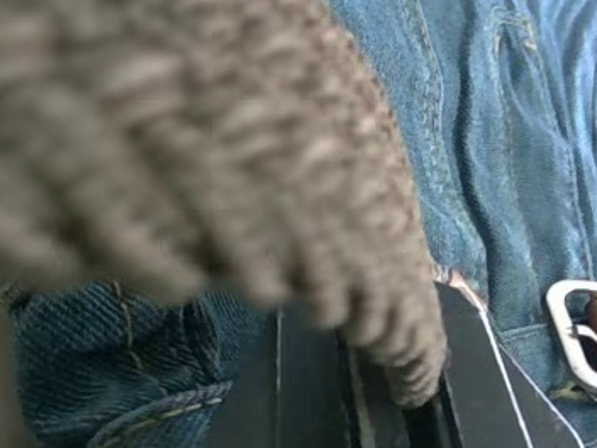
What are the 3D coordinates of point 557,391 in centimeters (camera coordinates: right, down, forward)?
(7.7, 5.0, 19.0)

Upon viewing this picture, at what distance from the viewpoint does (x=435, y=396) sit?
0.213 feet

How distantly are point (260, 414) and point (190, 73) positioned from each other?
0.032 m

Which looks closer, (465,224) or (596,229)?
(465,224)

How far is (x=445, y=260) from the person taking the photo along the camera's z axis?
0.594 ft

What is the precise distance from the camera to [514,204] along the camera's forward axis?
0.215 metres

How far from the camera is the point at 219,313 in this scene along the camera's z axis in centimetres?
10.8

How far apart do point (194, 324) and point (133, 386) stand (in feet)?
0.044

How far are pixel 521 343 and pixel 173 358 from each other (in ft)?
0.401

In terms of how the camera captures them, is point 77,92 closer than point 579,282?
Yes

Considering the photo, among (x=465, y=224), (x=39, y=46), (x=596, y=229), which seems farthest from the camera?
(x=596, y=229)

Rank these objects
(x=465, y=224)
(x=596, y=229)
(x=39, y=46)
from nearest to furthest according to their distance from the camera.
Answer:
(x=39, y=46)
(x=465, y=224)
(x=596, y=229)

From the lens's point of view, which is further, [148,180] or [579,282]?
[579,282]

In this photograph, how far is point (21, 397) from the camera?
100 millimetres

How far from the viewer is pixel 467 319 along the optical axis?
0.074 m

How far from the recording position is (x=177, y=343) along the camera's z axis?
10.5 centimetres

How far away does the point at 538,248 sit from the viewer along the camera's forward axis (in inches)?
8.45

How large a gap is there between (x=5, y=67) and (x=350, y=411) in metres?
0.042

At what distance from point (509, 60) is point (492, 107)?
0.094 feet

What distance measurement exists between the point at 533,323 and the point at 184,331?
13.1 cm

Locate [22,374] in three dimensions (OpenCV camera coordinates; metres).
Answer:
(-0.043, 0.023, 0.101)

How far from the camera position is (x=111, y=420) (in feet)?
0.326

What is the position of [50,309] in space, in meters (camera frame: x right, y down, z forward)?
(-0.038, 0.013, 0.101)
